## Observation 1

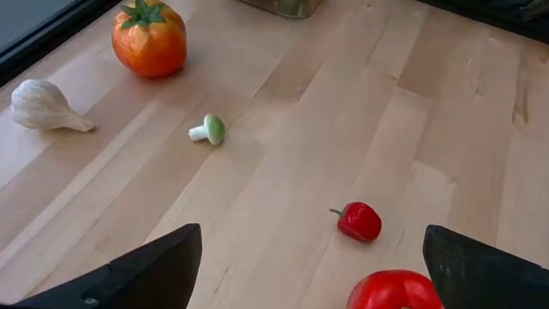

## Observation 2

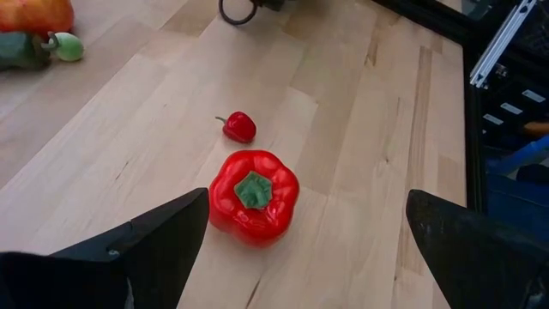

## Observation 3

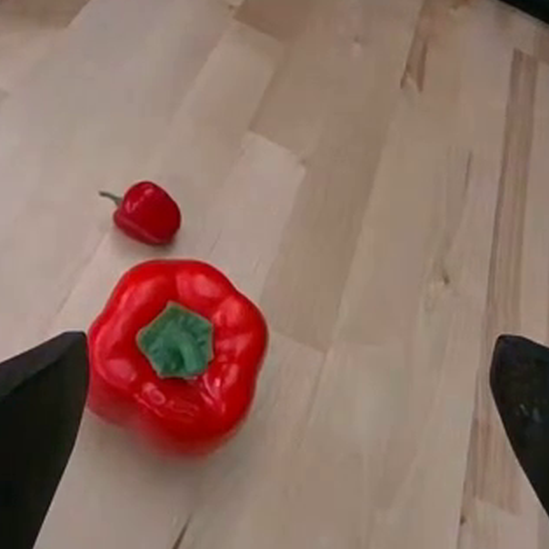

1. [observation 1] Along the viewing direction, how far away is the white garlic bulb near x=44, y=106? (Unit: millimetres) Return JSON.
{"estimate_mm": 296}
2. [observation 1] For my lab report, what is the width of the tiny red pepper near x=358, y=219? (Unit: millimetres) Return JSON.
{"estimate_mm": 36}
